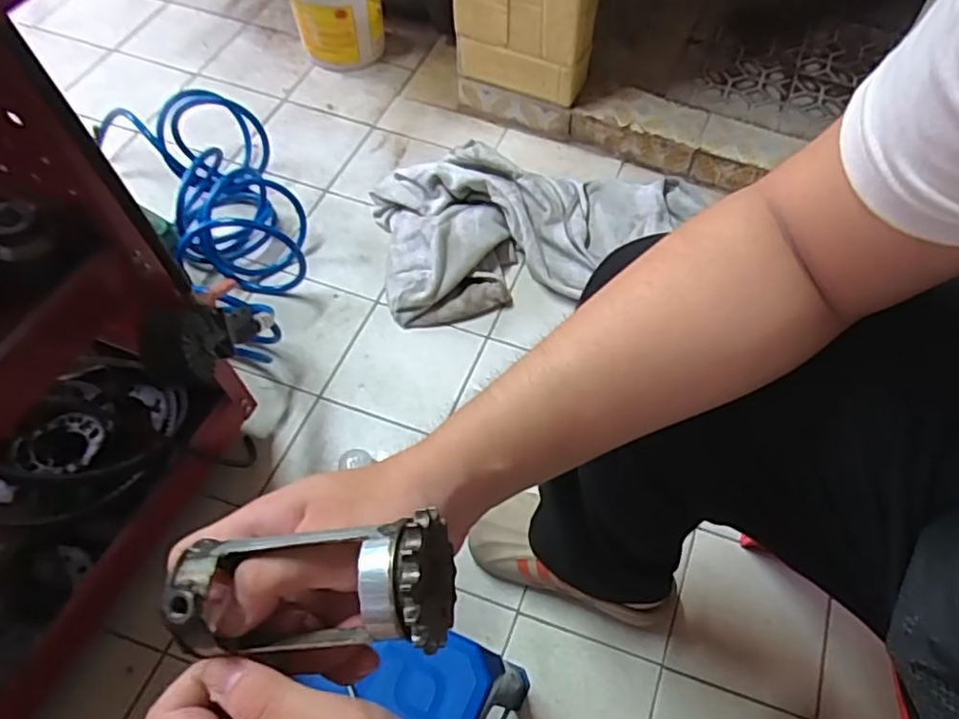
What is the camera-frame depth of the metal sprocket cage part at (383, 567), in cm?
26.9
